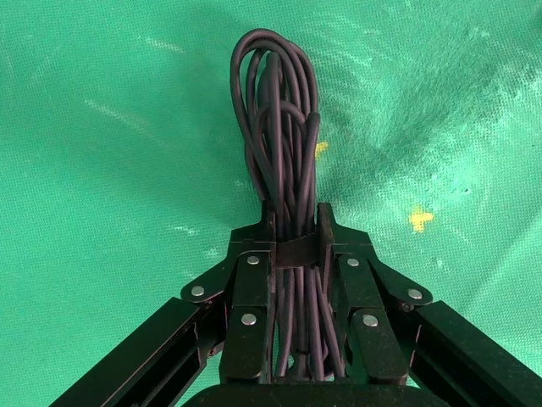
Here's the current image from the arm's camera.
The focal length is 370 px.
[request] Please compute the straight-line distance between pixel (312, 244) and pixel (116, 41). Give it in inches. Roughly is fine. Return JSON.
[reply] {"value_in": 5}
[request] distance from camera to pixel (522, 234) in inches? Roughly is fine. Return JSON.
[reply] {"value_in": 7}
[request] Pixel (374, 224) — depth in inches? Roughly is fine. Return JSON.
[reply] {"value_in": 7}
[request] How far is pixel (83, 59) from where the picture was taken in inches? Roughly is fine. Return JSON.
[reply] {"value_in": 7}
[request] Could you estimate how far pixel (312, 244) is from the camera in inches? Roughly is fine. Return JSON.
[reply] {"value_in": 6}
